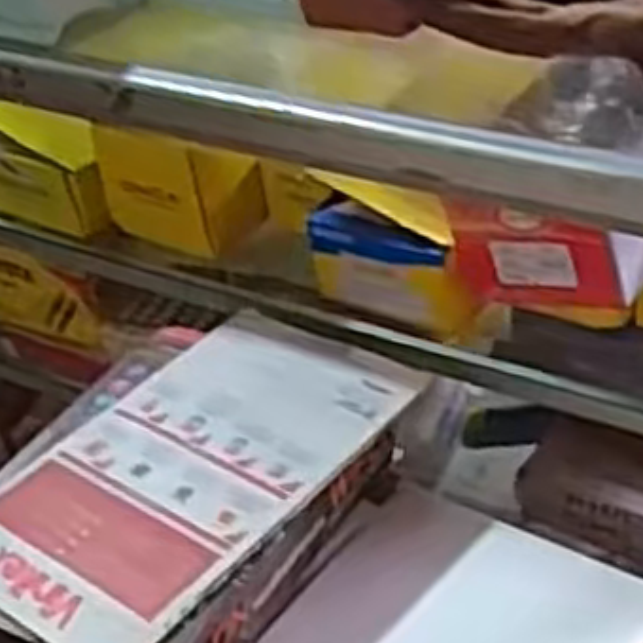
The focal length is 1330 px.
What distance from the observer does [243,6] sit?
116.3 centimetres

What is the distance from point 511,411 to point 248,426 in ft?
1.27

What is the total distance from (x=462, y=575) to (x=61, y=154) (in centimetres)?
60.4

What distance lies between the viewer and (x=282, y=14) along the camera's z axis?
1.15 meters

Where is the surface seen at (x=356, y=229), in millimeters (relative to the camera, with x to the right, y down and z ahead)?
(31, -81, 1173)

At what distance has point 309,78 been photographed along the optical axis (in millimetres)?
1208

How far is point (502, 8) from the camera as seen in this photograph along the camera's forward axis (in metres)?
0.94

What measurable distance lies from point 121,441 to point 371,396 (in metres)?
0.20

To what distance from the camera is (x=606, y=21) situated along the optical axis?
93.1cm

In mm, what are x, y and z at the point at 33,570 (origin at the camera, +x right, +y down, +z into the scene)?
(-202, 175, 961)

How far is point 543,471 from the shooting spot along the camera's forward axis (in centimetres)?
122.8

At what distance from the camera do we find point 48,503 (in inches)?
40.11

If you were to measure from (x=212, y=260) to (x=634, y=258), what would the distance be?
1.468 feet

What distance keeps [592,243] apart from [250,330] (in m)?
0.32

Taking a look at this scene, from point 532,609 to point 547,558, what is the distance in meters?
0.04

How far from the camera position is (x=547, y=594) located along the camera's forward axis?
0.99 metres

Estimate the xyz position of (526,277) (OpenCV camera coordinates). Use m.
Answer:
(0.167, -0.036, 1.073)

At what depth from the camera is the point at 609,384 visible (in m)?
1.16
